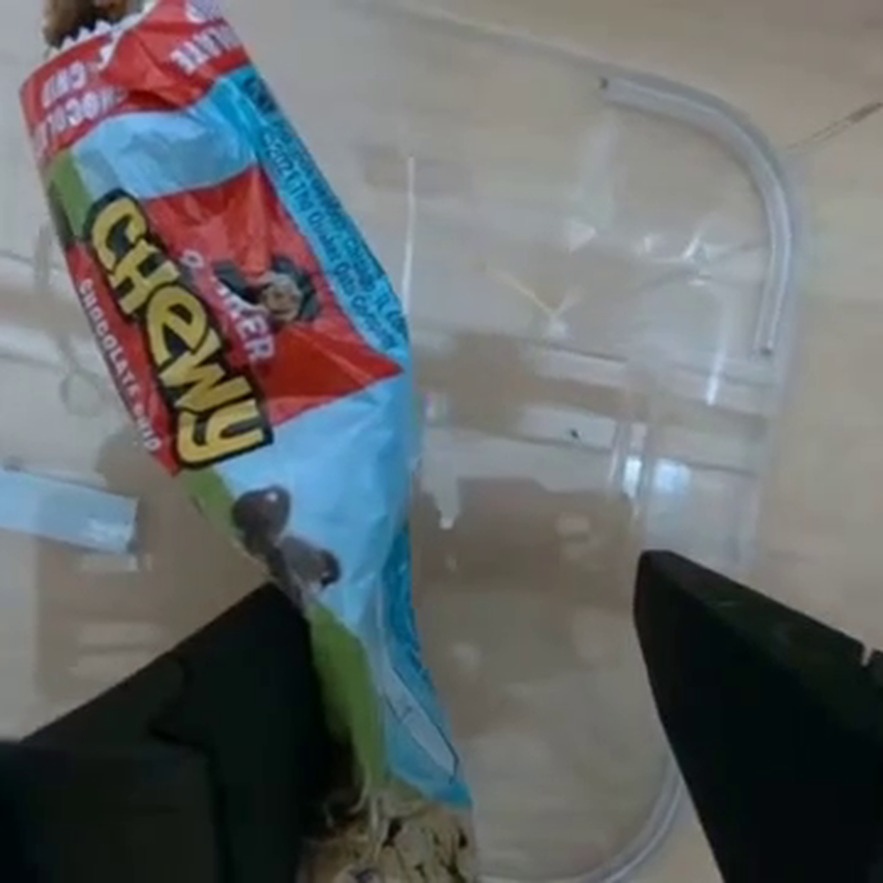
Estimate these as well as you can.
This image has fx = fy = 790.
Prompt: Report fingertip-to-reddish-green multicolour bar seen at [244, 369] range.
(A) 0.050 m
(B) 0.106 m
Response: A

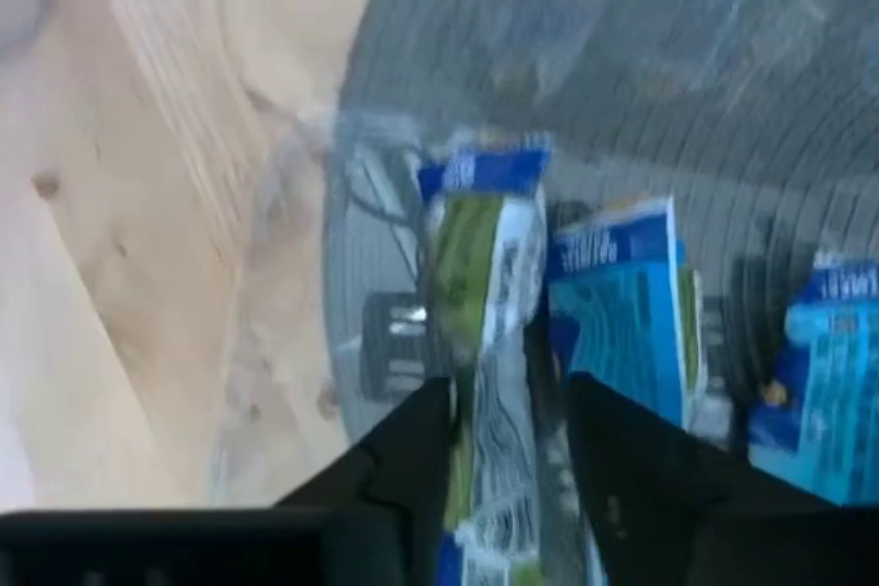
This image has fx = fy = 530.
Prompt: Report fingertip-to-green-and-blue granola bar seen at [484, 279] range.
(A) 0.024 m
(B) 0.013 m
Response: A

